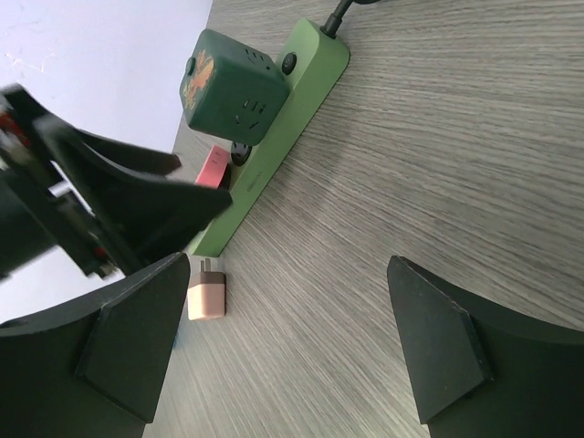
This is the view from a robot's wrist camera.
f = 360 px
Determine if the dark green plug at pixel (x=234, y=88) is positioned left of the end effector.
Yes.
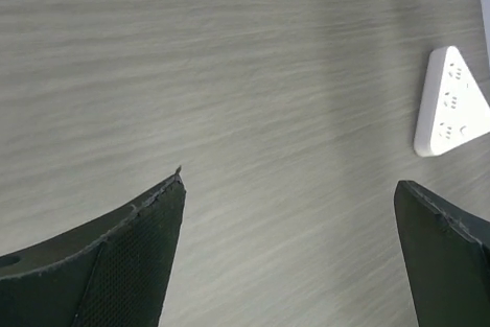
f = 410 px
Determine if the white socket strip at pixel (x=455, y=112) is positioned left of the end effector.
No.
